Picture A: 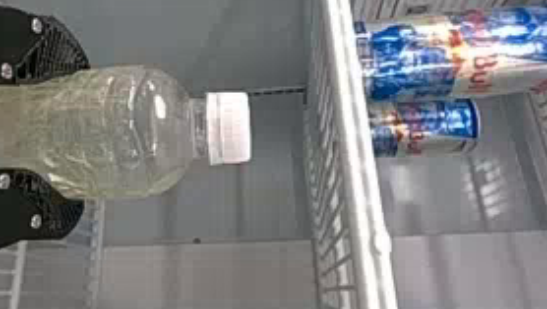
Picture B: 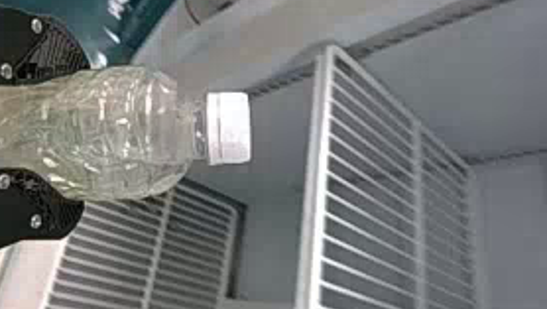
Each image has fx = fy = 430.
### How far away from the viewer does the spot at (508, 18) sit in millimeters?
I'd say 354 millimeters.

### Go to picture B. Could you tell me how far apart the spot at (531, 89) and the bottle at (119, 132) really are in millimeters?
Estimated: 433 millimeters.

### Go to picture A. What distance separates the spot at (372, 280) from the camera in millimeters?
Estimated at 190 millimeters.

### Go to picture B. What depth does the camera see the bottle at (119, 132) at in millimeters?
Close to 134 millimeters.

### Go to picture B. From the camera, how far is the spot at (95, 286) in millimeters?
Looks like 639 millimeters.

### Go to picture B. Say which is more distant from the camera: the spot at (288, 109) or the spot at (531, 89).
It's the spot at (288, 109).

